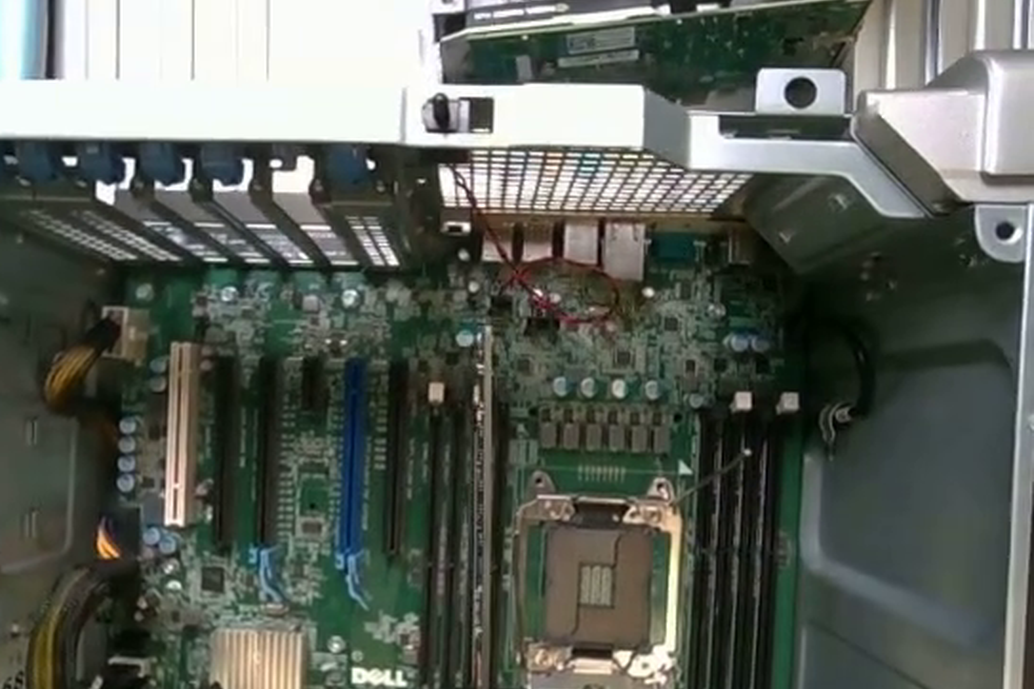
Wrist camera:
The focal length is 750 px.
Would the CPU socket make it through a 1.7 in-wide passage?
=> no
